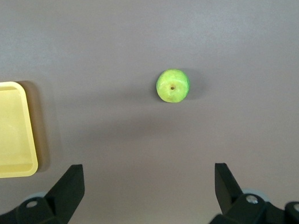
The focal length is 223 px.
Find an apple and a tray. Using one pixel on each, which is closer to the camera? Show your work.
Apple: pixel (173, 86), depth ≈ 51.4 cm
Tray: pixel (1, 129), depth ≈ 61.9 cm
Comparison: 51.4 < 61.9
Answer: apple
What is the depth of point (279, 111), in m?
0.567
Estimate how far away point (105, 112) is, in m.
0.598
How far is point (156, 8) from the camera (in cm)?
55.0
